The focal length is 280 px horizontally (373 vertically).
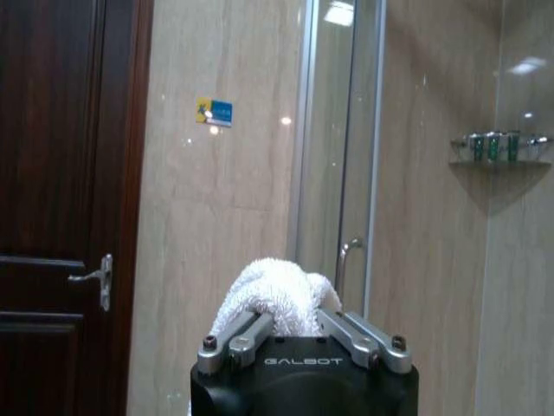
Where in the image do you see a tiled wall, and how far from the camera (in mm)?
(216,216), 983 mm

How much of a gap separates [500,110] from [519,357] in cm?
74.3

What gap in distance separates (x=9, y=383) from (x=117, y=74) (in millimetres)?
873

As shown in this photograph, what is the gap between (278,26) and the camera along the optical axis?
1028mm

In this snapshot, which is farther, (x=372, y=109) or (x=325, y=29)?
(x=325, y=29)

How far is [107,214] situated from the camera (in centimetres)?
100.3

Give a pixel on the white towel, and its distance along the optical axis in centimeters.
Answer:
(270, 295), 16.6 centimeters

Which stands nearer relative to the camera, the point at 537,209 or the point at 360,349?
the point at 360,349

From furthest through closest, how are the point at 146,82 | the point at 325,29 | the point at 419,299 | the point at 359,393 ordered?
the point at 419,299, the point at 325,29, the point at 146,82, the point at 359,393

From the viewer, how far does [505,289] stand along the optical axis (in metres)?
1.11

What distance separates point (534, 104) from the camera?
3.512 ft

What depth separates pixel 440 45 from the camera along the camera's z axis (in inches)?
45.49

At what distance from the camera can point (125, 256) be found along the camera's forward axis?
909mm

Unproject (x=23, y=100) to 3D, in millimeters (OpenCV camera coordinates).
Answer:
(-882, -287, 951)

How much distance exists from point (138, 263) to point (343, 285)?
69.4cm

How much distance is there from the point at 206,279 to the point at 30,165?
671 millimetres

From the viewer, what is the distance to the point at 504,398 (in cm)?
107.0

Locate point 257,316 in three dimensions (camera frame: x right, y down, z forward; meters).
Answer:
(-0.014, 0.044, 0.159)

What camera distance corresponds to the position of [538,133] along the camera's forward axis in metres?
1.05
